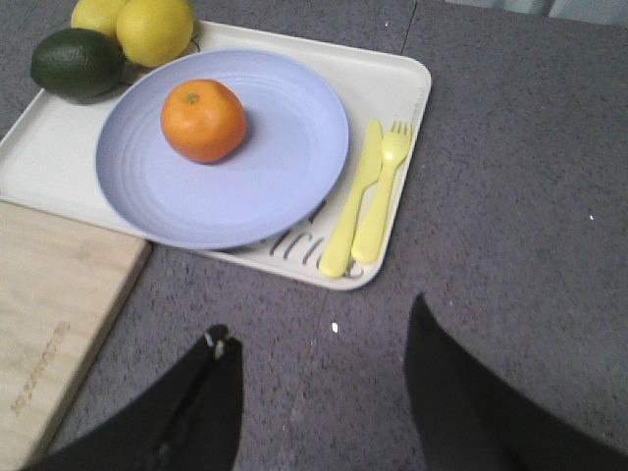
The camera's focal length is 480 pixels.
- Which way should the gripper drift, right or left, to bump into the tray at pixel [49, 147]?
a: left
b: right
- a: left
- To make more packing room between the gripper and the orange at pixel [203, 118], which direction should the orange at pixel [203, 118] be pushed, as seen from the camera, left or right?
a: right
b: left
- b: left
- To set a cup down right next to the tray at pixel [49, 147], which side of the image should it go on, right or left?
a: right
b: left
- b: left
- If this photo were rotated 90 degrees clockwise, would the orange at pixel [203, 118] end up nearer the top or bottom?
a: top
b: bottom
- a: top
